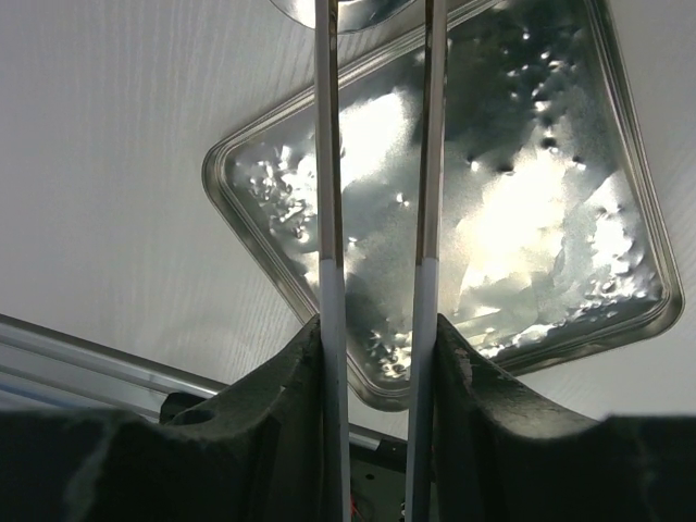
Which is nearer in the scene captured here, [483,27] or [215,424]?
[215,424]

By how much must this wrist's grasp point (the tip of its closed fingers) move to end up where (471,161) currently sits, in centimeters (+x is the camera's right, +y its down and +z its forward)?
(4.5, -6.4, 5.9)

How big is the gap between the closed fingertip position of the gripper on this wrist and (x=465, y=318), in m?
0.118

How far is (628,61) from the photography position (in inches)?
7.00

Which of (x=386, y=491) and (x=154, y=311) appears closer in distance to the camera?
(x=154, y=311)

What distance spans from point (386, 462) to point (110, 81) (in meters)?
0.281

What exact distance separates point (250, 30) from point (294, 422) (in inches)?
6.77

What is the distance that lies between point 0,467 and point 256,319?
248 mm

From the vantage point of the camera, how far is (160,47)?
20.6 cm

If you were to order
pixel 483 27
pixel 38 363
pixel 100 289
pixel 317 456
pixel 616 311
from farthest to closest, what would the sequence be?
pixel 38 363 > pixel 100 289 > pixel 616 311 > pixel 483 27 > pixel 317 456

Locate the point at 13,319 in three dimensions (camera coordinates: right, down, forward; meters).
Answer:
(-0.210, 0.037, 0.312)

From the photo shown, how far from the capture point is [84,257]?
0.275 metres

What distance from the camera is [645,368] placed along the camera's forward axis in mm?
254

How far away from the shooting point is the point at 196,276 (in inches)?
10.63

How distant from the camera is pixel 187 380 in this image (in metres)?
0.319

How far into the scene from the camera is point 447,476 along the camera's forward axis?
0.308 feet

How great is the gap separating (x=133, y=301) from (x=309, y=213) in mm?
129

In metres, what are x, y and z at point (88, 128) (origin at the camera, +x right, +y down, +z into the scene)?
(-0.122, -0.063, 0.232)

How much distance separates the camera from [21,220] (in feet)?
0.878

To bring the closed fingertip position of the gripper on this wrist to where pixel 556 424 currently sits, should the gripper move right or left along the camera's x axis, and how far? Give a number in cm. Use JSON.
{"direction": "right", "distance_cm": 1.9}

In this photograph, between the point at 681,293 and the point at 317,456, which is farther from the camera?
the point at 681,293

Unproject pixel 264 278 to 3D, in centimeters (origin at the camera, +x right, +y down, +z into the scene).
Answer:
(-4.5, 1.0, 26.4)

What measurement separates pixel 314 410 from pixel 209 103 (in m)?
0.164

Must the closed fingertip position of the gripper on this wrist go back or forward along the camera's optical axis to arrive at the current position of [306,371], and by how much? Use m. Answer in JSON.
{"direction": "back", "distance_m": 0.051}

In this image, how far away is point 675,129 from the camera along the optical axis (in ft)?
0.615

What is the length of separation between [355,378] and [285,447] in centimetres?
21.7

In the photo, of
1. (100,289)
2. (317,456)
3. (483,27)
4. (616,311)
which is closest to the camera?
(317,456)
